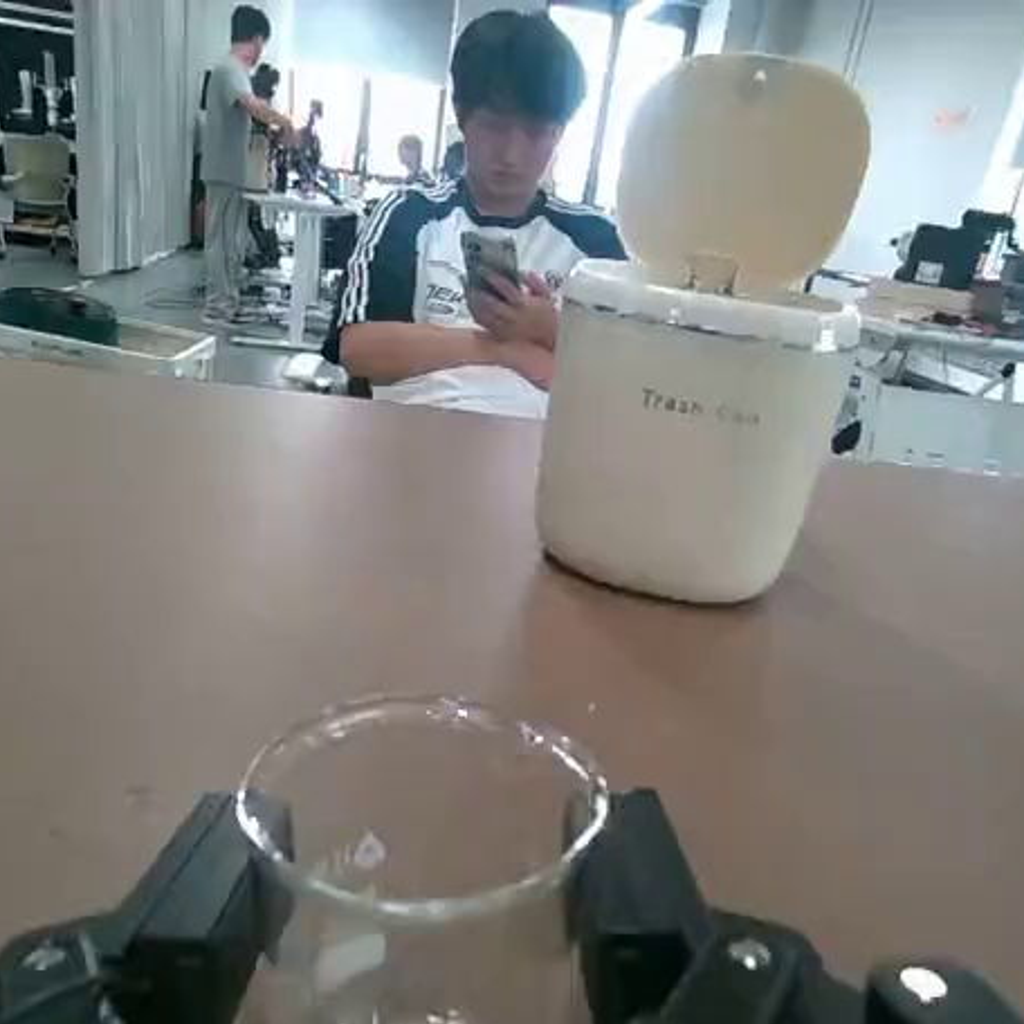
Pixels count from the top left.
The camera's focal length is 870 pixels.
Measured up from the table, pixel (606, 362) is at 10.2 centimeters.
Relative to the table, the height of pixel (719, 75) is 22.2 centimeters.
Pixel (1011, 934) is 0.0 centimeters above the table.
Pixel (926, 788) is 0.0 centimeters above the table.
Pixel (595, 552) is 1.6 centimeters above the table.
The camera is 16.5 centimeters above the table.
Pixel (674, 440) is 7.6 centimeters above the table.
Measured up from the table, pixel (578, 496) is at 3.9 centimeters.
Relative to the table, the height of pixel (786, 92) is 21.9 centimeters.
